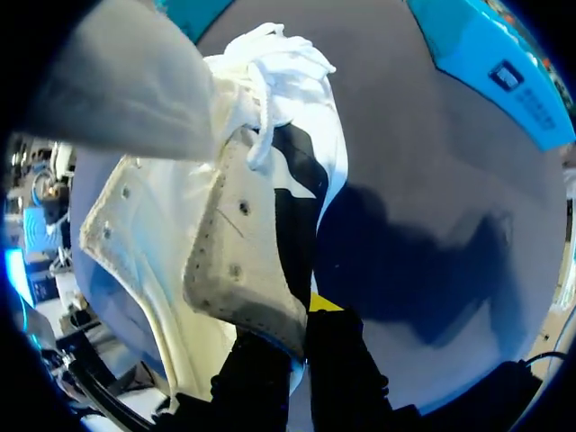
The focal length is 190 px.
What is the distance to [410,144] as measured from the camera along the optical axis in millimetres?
161

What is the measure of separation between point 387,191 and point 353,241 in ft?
0.193

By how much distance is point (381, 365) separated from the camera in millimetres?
169

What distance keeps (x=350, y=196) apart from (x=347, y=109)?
0.094m

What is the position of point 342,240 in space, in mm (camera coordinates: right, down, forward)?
(39, 18, 173)

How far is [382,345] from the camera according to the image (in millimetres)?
169

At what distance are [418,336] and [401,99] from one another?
27.7 centimetres

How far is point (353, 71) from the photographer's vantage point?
6.50 inches

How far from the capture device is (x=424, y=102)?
15.5 centimetres

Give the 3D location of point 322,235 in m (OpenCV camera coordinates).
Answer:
(0.021, 0.013, 0.175)

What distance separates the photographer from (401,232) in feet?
0.544

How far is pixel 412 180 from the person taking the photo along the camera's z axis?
6.39 inches

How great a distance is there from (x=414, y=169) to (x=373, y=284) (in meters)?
0.123

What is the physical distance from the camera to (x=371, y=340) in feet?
0.560

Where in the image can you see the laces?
(278, 55)
